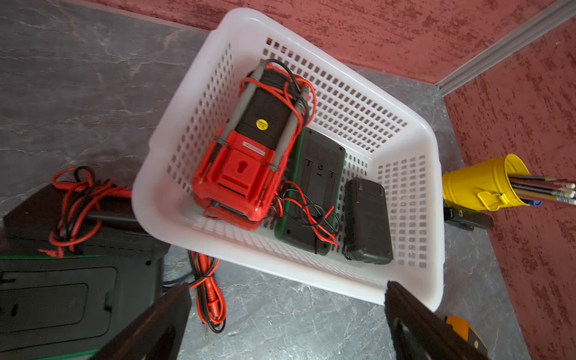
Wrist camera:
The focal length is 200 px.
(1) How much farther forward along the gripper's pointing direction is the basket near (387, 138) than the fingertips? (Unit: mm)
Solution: 284 mm
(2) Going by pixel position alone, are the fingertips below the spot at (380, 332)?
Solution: no
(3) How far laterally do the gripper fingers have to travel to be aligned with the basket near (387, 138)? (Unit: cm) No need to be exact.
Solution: right: 18 cm
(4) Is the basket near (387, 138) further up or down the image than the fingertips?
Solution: up
